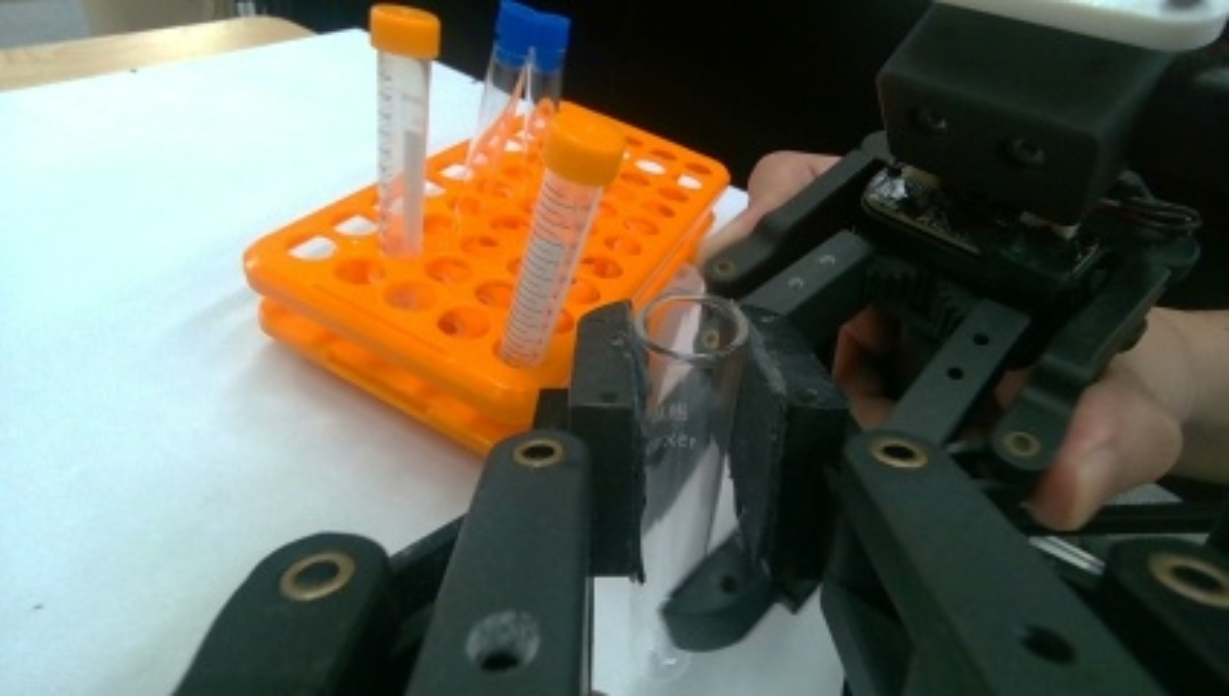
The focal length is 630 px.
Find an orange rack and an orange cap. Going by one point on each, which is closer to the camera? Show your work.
Orange rack: pixel (395, 320), depth ≈ 21.0 cm
Orange cap: pixel (581, 152), depth ≈ 15.9 cm
Comparison: 15.9 < 21.0
Closer: orange cap
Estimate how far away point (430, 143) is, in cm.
41.4
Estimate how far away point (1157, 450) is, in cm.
11.6
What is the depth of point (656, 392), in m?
0.087
